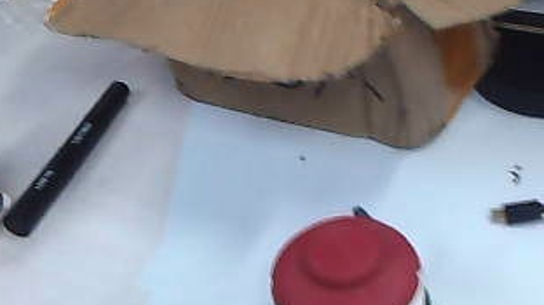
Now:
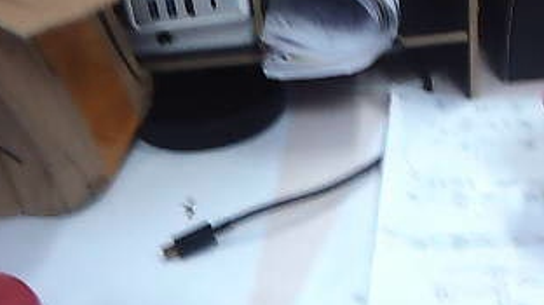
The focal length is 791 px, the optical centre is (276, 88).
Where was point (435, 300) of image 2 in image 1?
out of view
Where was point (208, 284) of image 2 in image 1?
[530, 257]
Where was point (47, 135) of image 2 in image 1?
[414, 88]
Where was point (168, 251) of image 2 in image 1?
[496, 214]
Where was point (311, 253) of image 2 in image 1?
out of view
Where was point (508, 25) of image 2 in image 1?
out of view
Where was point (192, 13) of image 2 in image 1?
out of view
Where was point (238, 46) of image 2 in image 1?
out of view
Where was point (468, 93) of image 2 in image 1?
out of view
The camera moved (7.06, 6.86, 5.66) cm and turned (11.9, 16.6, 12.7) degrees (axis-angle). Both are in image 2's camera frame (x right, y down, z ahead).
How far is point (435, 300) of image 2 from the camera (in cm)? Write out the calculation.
Same point in image 1: out of view, so can't triangulate
Depth ≈ 33.7 cm
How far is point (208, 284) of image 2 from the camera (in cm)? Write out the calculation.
Same point in image 1: (530, 257)
Lens distortion: small
Corrected for the turn = (530, 257) rotated by (-11.9, -16.6, -12.7) degrees = (350, 387)
Shift in x = 350 - 208 = 142 px
Pixels from centre = 350 - 276 = 74 px
Depth = (focal length · move right - pixels from centre · move ahead) / shift = (791 · 7.06 - 74 · 5.66) / 142 = (5584.46 - 418.84) / 142 = 5165.62 / 142 = 36.4 cm
